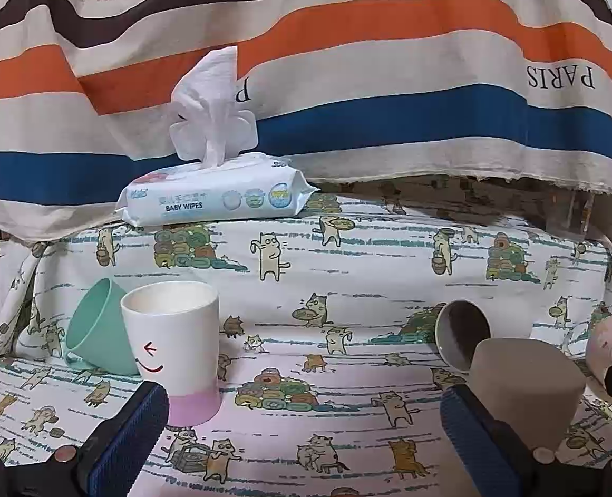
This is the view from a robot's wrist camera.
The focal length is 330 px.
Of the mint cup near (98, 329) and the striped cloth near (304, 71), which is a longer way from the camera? the striped cloth
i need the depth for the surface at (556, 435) 4.5 in
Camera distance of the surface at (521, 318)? 12.3 in
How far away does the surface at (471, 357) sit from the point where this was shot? 13.0 in
